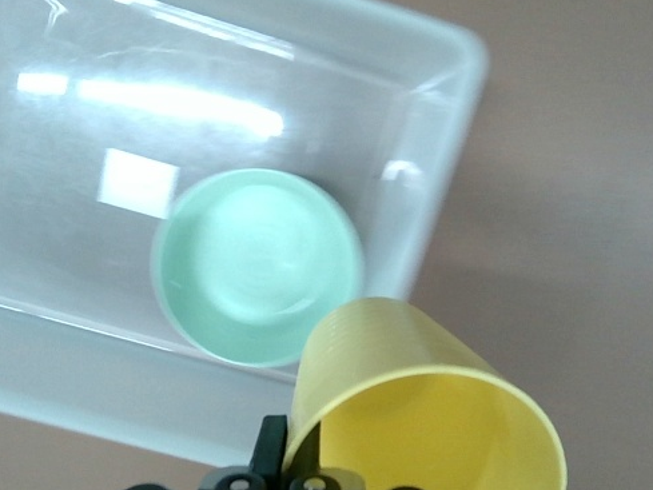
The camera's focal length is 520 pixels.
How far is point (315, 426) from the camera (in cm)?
14.7
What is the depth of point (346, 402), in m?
0.232
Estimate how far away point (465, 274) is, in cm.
34.5
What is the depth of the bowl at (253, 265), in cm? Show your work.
True size ≈ 13.0 cm
Edge pixels: (183, 336), (322, 191)
Size in the image = √((322 − 183)² + (336 − 191)²) = 201 px
Distance = focal length × true size / size in the image = 520 × 13.0 / 201 = 33.6 cm
